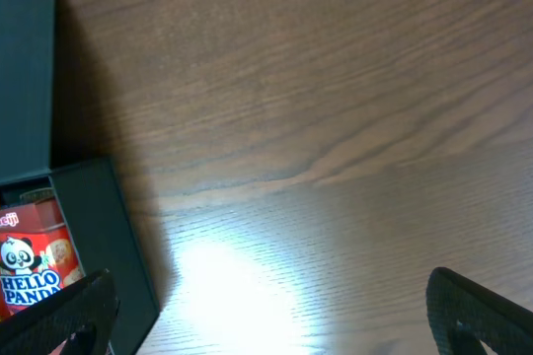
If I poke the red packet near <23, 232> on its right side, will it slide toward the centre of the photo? No.
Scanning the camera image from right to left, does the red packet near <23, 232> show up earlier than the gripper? No.
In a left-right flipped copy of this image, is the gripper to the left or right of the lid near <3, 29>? Left.
